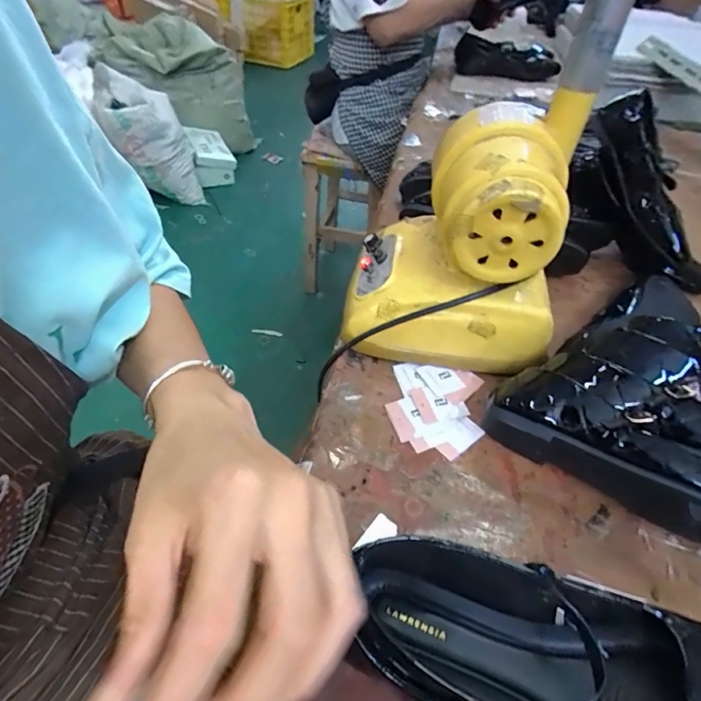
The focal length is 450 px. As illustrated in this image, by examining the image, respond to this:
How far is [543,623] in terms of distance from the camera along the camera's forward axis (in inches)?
10.75

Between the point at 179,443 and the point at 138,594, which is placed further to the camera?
the point at 179,443

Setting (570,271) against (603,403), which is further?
(570,271)

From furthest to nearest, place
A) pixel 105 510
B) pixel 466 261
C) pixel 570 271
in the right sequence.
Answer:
pixel 570 271 > pixel 466 261 > pixel 105 510

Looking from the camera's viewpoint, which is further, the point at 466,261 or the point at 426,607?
the point at 466,261

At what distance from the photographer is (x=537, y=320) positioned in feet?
1.39

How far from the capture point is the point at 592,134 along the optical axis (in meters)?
0.57

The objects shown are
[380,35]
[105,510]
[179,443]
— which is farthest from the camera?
[380,35]

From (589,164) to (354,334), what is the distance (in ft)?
1.32

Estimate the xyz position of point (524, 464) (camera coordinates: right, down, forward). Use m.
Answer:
(0.155, 0.101, 0.398)

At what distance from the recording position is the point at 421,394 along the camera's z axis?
443mm

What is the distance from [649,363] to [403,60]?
1058 millimetres

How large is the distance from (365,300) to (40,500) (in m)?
0.32

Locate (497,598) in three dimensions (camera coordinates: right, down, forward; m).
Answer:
(0.091, 0.154, 0.278)

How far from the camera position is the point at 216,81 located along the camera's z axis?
2179 mm

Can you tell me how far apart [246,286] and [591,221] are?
1.58 meters

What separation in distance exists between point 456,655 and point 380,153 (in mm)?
1119

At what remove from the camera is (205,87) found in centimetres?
215.4

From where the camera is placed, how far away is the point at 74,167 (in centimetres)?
22.4

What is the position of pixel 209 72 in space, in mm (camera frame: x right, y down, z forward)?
(-676, -1335, 2155)

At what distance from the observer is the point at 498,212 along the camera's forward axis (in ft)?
1.19

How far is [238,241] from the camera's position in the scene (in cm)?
192.7

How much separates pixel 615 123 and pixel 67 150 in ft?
2.09
